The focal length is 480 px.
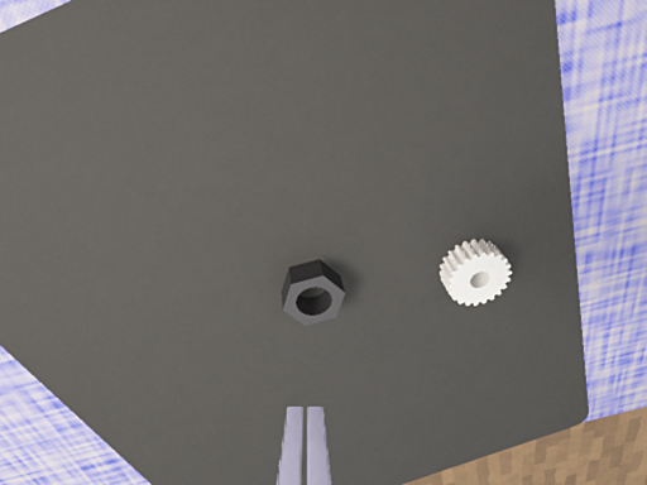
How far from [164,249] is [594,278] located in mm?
274

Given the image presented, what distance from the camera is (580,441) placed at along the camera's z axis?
183.6cm

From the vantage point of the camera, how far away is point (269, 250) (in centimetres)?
27.1

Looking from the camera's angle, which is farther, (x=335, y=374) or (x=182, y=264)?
(x=335, y=374)

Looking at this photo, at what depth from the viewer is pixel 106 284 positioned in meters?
0.269

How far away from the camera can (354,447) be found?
37.9 centimetres

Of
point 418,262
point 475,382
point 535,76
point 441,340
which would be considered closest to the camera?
point 535,76

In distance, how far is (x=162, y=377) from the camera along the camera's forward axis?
0.311 m

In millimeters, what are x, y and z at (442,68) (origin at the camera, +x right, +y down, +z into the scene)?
(57, -83, 229)

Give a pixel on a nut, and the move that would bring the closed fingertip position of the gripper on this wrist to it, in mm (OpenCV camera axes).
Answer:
[317,303], offset (2, -16, 151)

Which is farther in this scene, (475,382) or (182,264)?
(475,382)

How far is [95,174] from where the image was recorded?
0.769 feet

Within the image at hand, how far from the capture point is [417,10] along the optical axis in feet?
0.702

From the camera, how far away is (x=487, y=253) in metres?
0.276

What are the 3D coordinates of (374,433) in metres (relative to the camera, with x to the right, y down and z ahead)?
(0.040, 0.149, 0.373)

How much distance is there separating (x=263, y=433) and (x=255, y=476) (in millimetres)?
53

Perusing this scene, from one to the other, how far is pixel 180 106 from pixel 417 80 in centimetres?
11.3

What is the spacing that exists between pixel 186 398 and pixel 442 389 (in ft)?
0.605

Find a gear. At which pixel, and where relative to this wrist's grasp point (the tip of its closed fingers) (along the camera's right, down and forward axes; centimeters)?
(470,264), offset (9.0, -4.0, 14.1)
